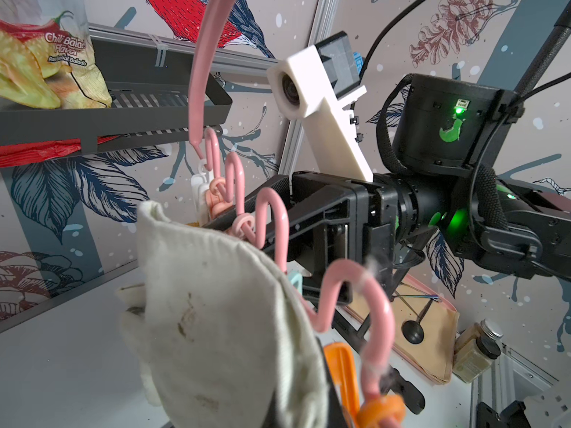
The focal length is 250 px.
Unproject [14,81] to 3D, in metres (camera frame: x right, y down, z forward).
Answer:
(-0.230, -0.106, 0.223)

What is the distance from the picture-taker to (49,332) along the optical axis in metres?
0.442

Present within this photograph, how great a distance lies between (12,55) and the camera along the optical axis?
226mm

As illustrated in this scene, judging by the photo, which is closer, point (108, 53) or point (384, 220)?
point (384, 220)

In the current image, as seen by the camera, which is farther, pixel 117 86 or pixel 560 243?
pixel 117 86

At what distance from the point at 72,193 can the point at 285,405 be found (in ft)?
1.838

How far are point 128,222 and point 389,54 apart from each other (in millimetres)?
724

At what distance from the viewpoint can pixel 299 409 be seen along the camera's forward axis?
2.45 inches

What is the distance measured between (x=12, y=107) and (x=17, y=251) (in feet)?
1.089

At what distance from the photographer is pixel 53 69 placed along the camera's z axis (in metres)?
0.260

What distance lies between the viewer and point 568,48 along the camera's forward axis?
41.8cm

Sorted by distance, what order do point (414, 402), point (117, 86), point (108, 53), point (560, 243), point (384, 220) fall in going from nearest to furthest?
point (384, 220), point (560, 243), point (108, 53), point (117, 86), point (414, 402)

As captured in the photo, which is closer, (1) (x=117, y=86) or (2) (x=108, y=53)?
(2) (x=108, y=53)

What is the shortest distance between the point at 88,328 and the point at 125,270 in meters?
0.134

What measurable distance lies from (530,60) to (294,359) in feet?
2.276

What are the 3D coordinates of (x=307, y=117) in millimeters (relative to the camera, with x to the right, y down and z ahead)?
(16, -60, 163)

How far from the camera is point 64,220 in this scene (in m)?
0.477

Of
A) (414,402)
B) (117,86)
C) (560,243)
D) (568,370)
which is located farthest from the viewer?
(568,370)

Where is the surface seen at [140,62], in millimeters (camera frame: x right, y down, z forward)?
(-216, -214, 381)

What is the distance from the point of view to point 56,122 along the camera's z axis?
0.251 metres

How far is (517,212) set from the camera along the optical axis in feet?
0.580

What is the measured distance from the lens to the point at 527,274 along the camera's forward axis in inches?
7.02

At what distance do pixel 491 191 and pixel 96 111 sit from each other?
0.373 m
